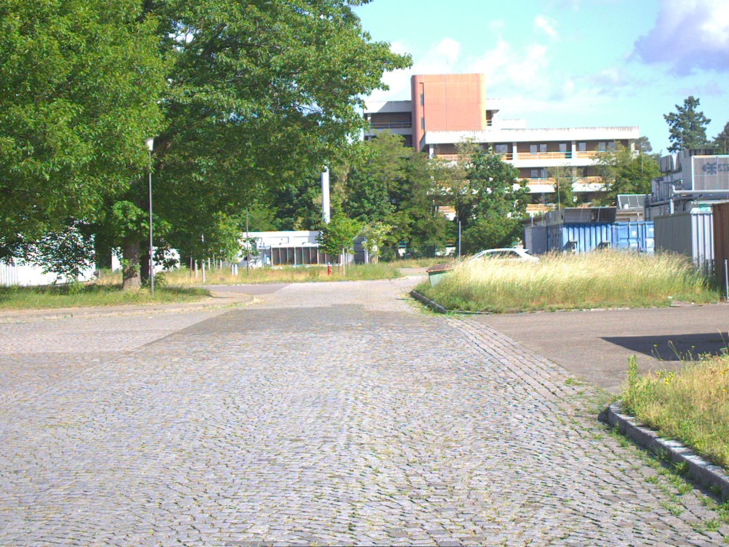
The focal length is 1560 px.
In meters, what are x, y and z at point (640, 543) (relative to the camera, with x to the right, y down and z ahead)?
(1.49, 1.44, 8.43)

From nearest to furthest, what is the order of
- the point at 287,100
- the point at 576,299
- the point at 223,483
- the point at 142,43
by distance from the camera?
1. the point at 223,483
2. the point at 576,299
3. the point at 142,43
4. the point at 287,100

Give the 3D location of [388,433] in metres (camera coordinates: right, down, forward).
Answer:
(0.20, 1.36, 13.41)

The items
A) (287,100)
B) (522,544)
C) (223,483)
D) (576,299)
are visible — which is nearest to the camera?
(522,544)

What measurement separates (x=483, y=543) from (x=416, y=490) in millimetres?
1859

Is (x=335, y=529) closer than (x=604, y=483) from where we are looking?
Yes

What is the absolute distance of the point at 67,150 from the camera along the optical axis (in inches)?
1581

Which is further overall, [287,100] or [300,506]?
[287,100]

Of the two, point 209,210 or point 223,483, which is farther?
point 209,210

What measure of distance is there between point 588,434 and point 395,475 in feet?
10.8

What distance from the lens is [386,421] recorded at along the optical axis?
46.6ft

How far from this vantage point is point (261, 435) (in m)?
13.2

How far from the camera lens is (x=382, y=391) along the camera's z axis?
680 inches

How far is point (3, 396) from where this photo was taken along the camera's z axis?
55.8 ft

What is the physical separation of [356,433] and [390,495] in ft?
11.0

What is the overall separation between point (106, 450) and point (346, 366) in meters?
8.82

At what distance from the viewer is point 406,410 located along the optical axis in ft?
50.7

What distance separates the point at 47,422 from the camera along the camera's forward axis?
14535 mm

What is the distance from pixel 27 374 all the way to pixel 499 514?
482 inches

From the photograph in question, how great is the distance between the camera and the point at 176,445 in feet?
41.1

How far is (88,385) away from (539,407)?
5743 millimetres

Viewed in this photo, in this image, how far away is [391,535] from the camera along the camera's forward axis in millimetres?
8437

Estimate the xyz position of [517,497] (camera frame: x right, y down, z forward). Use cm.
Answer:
(97, 142, 995)
